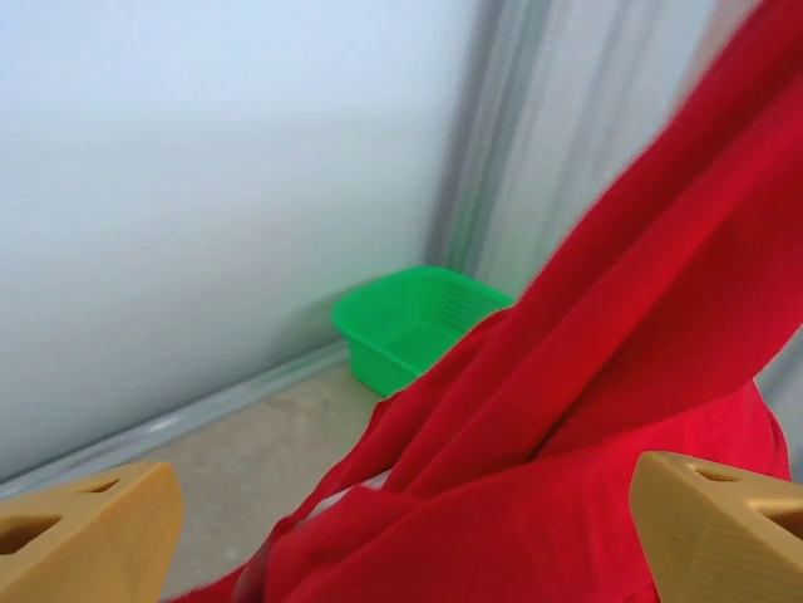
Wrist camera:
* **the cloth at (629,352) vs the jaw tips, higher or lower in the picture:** higher
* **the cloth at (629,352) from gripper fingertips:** 3 inches
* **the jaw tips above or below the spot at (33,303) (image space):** below
